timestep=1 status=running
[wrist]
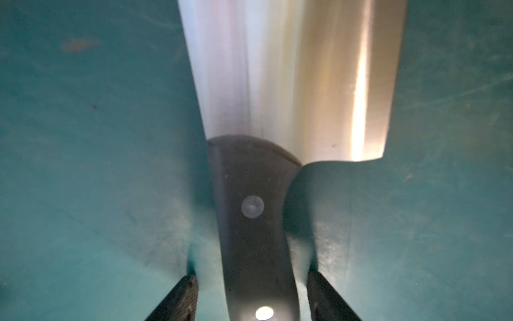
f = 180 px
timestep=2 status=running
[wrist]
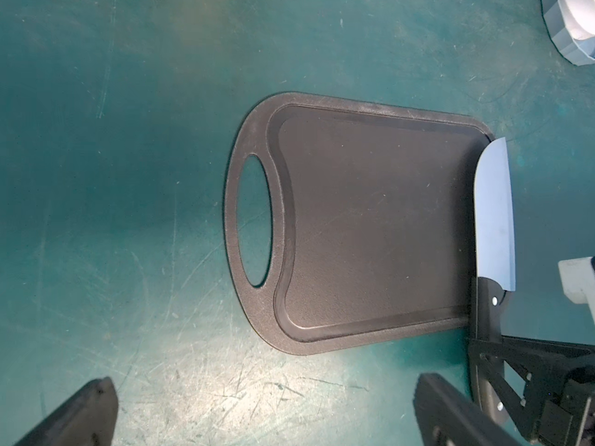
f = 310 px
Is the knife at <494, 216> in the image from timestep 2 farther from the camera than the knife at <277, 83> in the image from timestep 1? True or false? True.
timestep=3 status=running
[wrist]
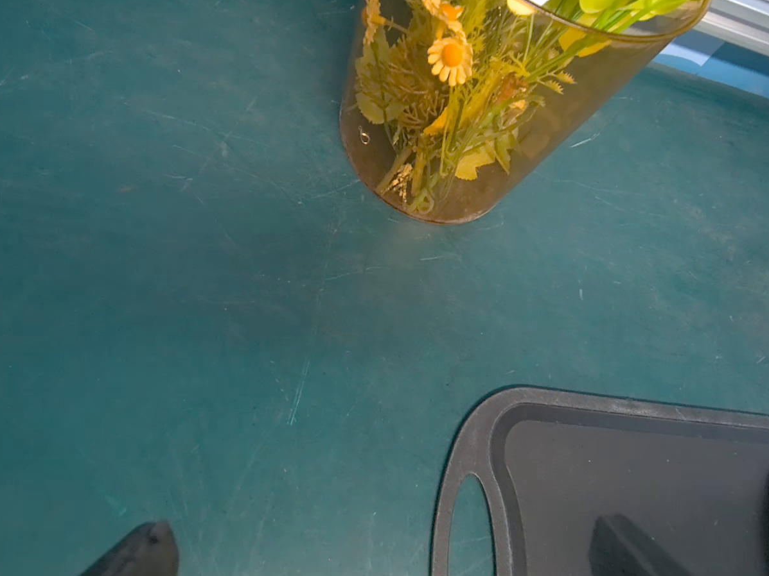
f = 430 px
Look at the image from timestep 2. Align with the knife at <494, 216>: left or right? Right.
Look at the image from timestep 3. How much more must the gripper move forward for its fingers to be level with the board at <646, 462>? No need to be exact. 14 cm.
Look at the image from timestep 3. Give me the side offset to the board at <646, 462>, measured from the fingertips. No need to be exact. Right: 18 cm.
